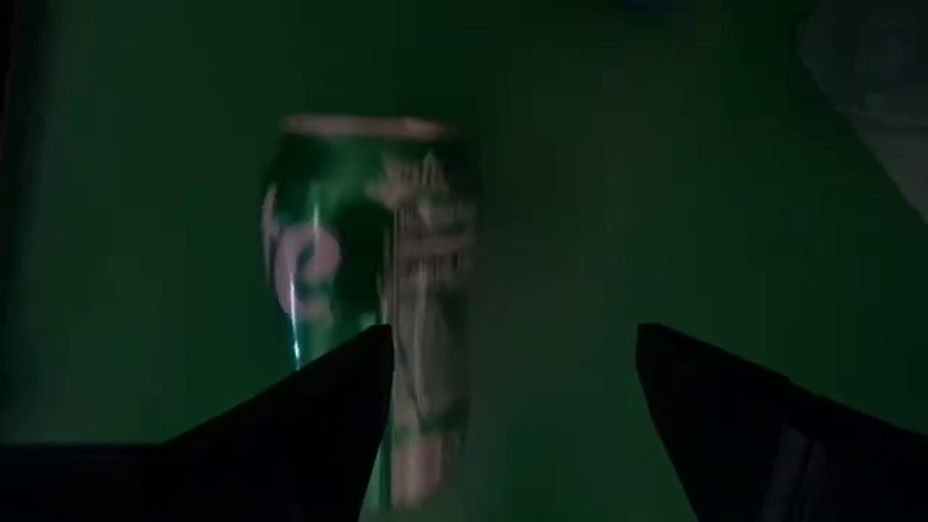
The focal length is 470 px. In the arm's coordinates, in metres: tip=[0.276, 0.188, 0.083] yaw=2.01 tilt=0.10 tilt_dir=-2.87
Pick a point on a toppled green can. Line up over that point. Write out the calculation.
Toppled green can: at (380, 290)
Where the gripper would land: (490, 261)
Offset right in the picture ≈ -0.038 m
Offset up in the picture ≈ -0.002 m
Picture right, in the arm's axes = (cos(yaw), sin(yaw)) = (cos(2.01), sin(2.01)) = (-0.425, 0.905)
Picture up, in the arm's axes = (-sin(yaw), cos(yaw)) = (-0.905, -0.425)
Move = offset right × picture right + offset up × picture up = -0.038 × (-0.425, 0.905) + (-0.002) × (-0.905, -0.425) = (0.018, -0.034) m
Target = tip + move = (0.276, 0.188) + (0.018, -0.034) = (0.294, 0.154) m
Length of the move = √(0.018² + (-0.034)²) = 0.038 m
Lined up before moving (within 0.02 m)? 0.038 ≥ 0.02, so no
